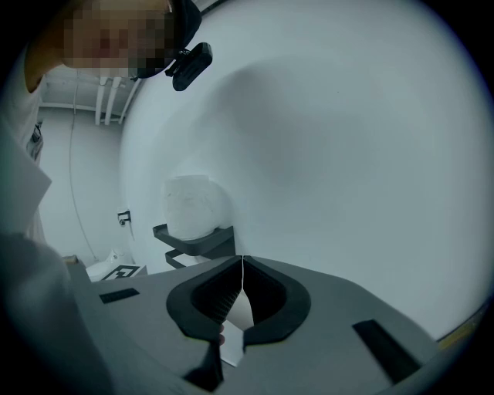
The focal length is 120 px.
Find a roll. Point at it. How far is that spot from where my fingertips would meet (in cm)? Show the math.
Where the fingertips would meet: at (239, 251), depth ≈ 10.7 cm
Roll: at (192, 204), depth ≈ 18.6 cm
Ahead = object depth - fingertip depth = 18.6 - 10.7 = 7.9 cm
Right of the fingertips ≈ -8.4 cm
Down from the fingertips ≈ -4.1 cm
Total distance = sqrt(ahead^2 + right^2 + down^2) = sqrt(7.9^2 + (-8.4)^2 + (-4.1)^2) = 12.2 cm
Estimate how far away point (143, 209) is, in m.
0.49
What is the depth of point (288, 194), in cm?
16.9
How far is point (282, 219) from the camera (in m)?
0.17
